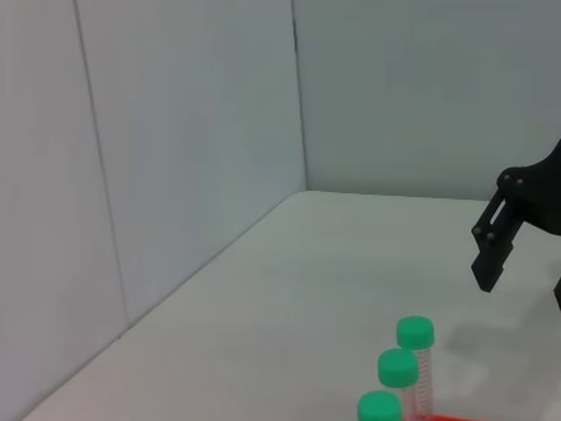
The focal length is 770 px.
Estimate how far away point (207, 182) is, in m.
0.795
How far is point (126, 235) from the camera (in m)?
0.674
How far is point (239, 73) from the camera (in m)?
0.840
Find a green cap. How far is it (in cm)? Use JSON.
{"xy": [379, 407], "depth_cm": 35.9}
